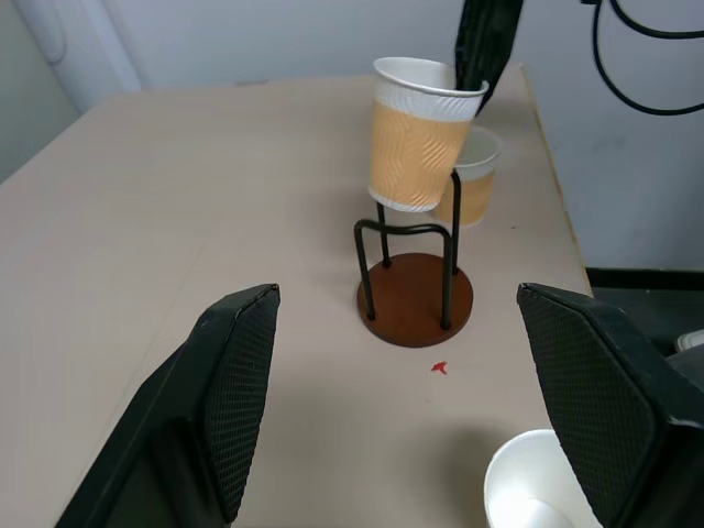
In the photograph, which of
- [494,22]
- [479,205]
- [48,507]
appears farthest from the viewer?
[479,205]

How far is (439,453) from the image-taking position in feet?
0.972

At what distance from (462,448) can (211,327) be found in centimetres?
27.1

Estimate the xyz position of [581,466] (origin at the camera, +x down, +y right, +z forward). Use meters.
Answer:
(0.036, 0.041, 0.076)

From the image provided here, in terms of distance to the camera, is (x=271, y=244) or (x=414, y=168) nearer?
(x=414, y=168)

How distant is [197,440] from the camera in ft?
0.199

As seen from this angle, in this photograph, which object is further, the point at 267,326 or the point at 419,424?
the point at 419,424

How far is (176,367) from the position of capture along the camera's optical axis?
6.6 cm

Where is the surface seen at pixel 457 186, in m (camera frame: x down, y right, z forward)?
(-0.061, 0.081, 0.335)

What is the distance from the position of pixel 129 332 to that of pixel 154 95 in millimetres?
613

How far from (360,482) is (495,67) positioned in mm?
285

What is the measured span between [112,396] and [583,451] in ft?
1.268

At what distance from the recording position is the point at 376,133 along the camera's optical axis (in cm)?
30.0

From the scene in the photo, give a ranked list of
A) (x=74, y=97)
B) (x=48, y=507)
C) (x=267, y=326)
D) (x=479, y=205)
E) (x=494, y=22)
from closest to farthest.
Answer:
(x=267, y=326) < (x=494, y=22) < (x=48, y=507) < (x=479, y=205) < (x=74, y=97)

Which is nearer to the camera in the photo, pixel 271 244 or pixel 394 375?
pixel 394 375

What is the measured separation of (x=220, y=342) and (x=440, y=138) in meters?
0.243

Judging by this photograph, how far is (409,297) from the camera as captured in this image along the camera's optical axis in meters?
0.384

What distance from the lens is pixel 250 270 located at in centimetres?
44.4

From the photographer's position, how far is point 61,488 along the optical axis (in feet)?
1.036

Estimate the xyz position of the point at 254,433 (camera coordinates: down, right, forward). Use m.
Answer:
(0.032, -0.019, 0.083)

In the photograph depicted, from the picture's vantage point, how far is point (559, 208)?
0.448m

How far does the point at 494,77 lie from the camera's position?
10.85 inches
